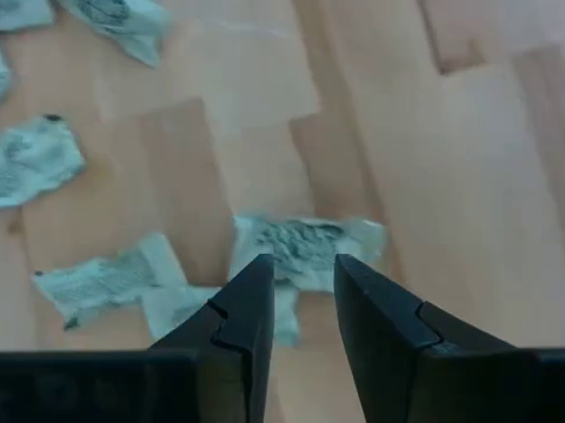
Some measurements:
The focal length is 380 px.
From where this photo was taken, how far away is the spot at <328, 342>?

5.4 in

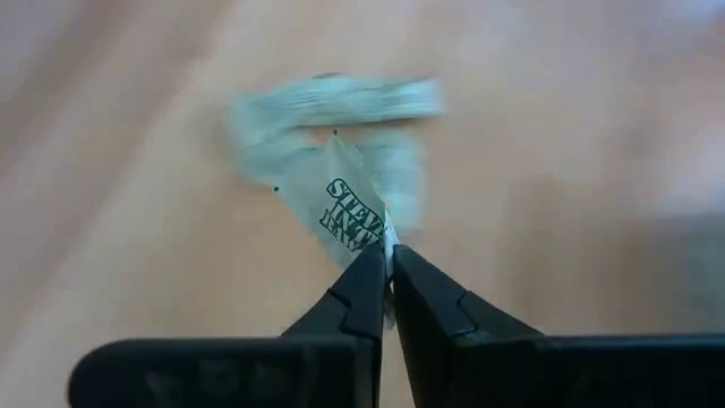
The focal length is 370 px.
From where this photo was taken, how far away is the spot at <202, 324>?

5.6 in

